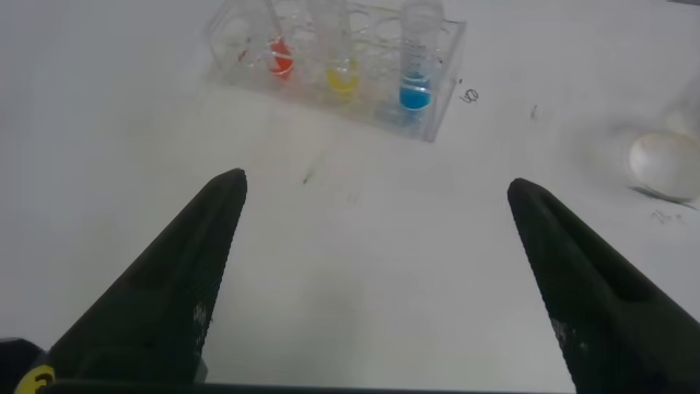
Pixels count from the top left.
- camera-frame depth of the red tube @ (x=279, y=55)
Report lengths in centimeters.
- Along the camera's viewing axis, the red tube @ (x=279, y=55) is 35.5 centimeters out.
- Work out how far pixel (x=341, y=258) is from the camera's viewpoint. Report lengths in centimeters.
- Pixel (x=341, y=258) appears at a camera distance of 30.9 centimeters.
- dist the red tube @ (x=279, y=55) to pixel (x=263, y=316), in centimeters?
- Measured point to point, the red tube @ (x=279, y=55) and pixel (x=263, y=316) are 25.0 centimeters apart.
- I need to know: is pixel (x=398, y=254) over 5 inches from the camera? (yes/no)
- yes
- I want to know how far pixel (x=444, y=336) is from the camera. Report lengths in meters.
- The depth of pixel (x=444, y=336) is 0.274 meters.
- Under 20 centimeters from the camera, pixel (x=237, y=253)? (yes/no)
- no
